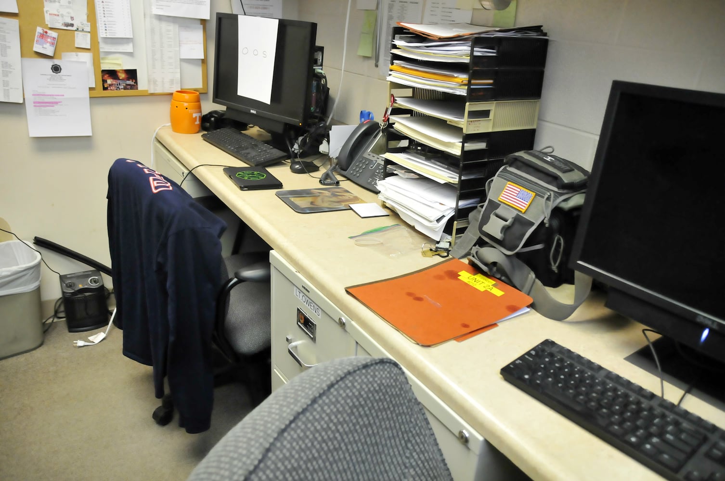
Determine whether the backpack seen at <530, 229> or the white paper on desk seen at <256, 57> is closer to the camera.

backpack

Looking at this photo, would you say the dell monitor seen at <283, 82> is nearer to the camera than the orange file folder?

no

Who is nearer to the camera, the black keyboard seen at <244, 147> or pixel <681, 225>?

pixel <681, 225>

ok so pixel <535, 12> and pixel <436, 304>, which one is further away from the camera in this shot

pixel <535, 12>

Can you tell how far the jacket sleeve seen at <192, 322> is from the camera in m? Just the number.

1.73

